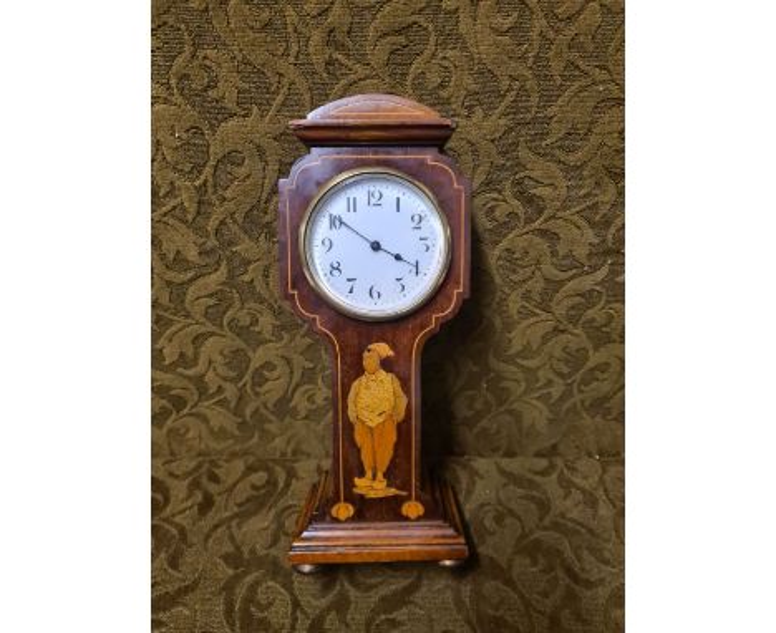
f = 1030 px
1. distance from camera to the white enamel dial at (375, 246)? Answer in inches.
Approximately 22 in.
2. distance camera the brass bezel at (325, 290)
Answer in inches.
The depth is 22 in.
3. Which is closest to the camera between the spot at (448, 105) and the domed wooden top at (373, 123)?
It looks like the domed wooden top at (373, 123) is nearer.
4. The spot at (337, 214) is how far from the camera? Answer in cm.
It's about 55 cm away.
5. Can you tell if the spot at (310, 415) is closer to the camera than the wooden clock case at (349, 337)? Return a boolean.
False
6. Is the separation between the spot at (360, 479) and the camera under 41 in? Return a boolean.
True
